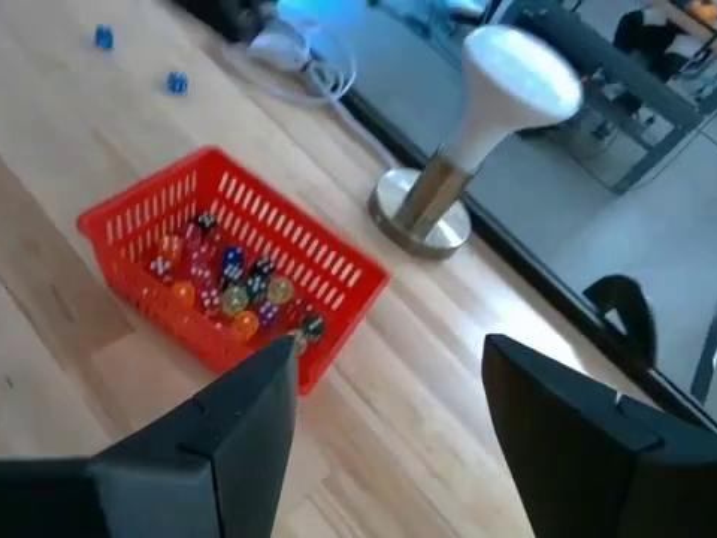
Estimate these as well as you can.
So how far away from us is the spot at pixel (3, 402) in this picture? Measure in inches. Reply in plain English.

The estimated depth of the spot at pixel (3, 402) from the camera is 9 inches.

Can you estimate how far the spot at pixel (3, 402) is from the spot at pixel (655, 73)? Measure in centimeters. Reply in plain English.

Taking depth into account, the spot at pixel (655, 73) and the spot at pixel (3, 402) are 342 centimeters apart.

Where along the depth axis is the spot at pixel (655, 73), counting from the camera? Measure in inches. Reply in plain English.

The spot at pixel (655, 73) sits 110 inches from the camera.

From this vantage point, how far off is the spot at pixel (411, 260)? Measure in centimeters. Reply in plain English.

Seen from the camera, the spot at pixel (411, 260) lies at a depth of 43 centimeters.

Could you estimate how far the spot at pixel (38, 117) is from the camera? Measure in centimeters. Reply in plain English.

From the viewpoint of this photo, the spot at pixel (38, 117) is 35 centimeters away.

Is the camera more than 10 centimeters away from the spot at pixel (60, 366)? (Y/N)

Y

